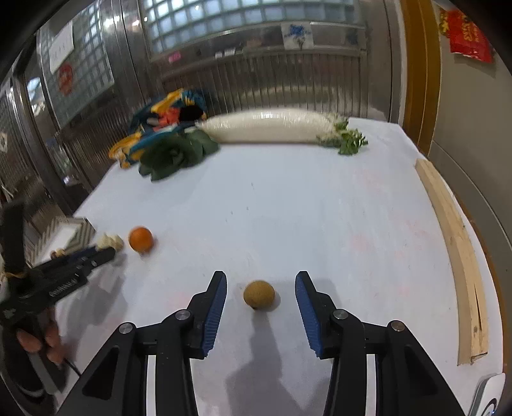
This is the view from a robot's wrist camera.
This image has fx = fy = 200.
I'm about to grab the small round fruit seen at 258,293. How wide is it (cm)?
Approximately 2.6 cm.

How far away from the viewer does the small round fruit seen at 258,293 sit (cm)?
Approximately 14.7 cm.

